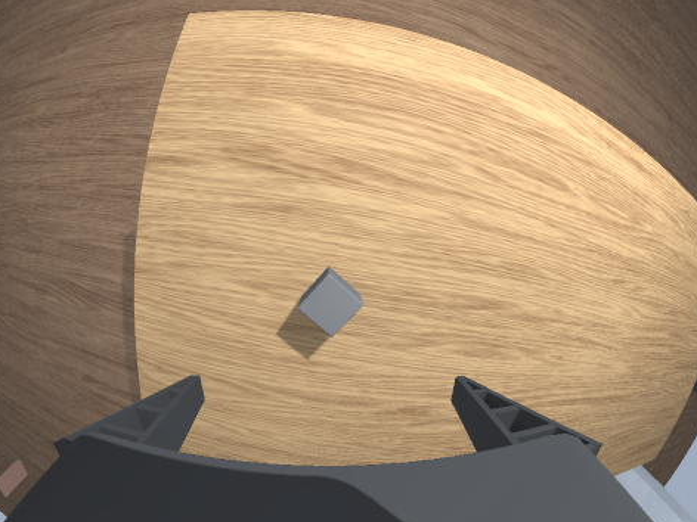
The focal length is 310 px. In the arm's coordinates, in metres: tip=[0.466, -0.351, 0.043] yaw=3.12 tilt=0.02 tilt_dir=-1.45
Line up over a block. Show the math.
Block: pixel (330, 301)
Where the gripper would land: (328, 300)
Offset right in the image ≈ 0.001 m
Offset up in the image ≈ 0.000 m
Image right, in the arm's axes = (cos(yaw), sin(yaw)) = (cos(3.12), sin(3.12)) = (-1.000, 0.022)
Image up, in the arm's axes = (-sin(yaw), cos(yaw)) = (-0.022, -1.000)
Move = offset right * image right + offset up * image up = 0.001 * (-1.000, 0.022) + 0.000 * (-0.022, -1.000) = (-0.001, 0.000) m
Target = tip + move = (0.466, -0.351) + (-0.001, 0.000) = (0.465, -0.351) m
Length of the move = sqrt((-0.001)^2 + 0.000^2) = 0.001 m
Lined up before moving (within 0.02 m)? 0.001 < 0.02, so yes
